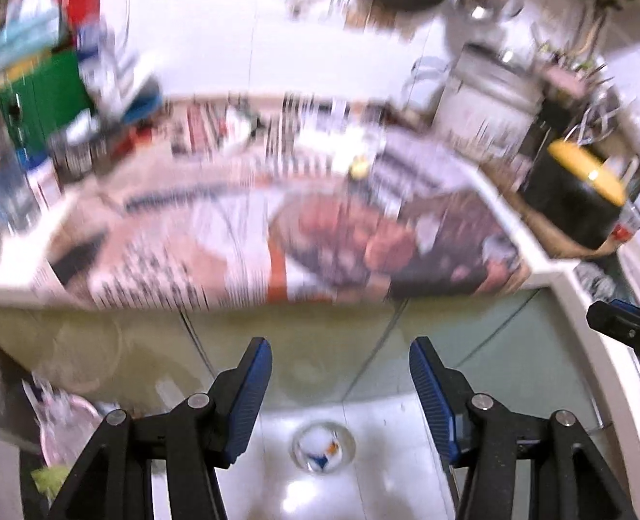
Query: Depth estimate for the point at <456, 308>, please. Answer in inches.
Result: 18.7
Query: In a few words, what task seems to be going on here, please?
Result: Possibly tidying a newspaper-covered kitchen counter
Query: What's the camera depth reading for the point at <330, 509> (inches)?
Result: 27.0
Query: Depth to the point at <324, 449>, please. Answer in inches.
Result: 29.3
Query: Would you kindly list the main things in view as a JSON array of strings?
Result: ["newspaper sheets", "countertop", "black container with a yellow lid", "silver-coloured pot", "green item", "floor drain", "tiled wall", "plastic bag", "black and blue gripper fingers"]
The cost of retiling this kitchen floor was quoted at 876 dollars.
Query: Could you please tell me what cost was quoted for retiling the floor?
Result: The quoted cost was 876 dollars.
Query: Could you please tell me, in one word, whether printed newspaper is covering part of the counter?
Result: Yes
